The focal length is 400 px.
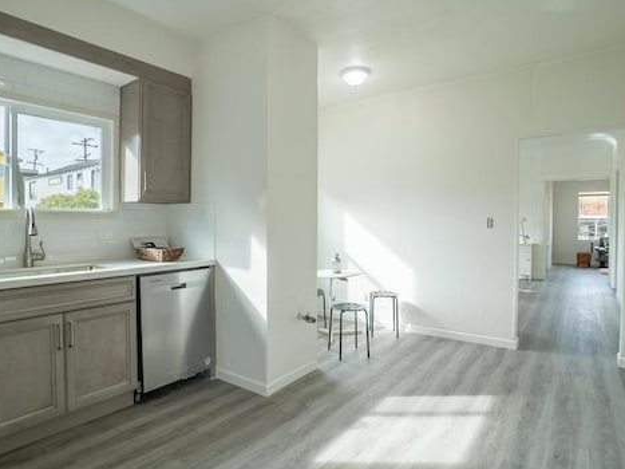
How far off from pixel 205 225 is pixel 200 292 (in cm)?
57

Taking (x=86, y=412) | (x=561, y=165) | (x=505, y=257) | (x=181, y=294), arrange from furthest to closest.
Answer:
(x=561, y=165)
(x=505, y=257)
(x=181, y=294)
(x=86, y=412)

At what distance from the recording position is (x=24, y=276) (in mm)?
2407

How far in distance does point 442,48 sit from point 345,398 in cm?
305

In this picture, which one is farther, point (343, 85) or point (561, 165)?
point (561, 165)

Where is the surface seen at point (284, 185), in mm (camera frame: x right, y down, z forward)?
(-226, -383, 3100)

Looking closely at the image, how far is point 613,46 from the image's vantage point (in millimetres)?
3584

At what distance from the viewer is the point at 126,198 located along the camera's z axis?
3.21 metres

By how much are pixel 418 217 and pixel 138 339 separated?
10.5ft

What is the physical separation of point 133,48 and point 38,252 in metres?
1.67

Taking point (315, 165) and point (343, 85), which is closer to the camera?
point (315, 165)

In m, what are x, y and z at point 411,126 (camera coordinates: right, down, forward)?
(1.13, -1.25, 4.63)

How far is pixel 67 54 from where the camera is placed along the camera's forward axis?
2.59 meters

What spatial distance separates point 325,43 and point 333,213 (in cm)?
233

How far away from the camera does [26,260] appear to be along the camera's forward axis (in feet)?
8.78

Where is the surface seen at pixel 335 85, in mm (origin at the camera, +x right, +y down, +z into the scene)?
(247, -1680, 4470)

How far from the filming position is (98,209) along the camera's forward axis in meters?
3.18

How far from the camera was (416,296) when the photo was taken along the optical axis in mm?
4637

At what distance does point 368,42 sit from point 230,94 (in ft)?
4.20

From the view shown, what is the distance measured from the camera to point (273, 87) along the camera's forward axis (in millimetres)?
2976

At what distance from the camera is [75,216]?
3.00 meters

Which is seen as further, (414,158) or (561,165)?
(561,165)

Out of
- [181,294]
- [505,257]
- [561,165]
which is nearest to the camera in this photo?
[181,294]
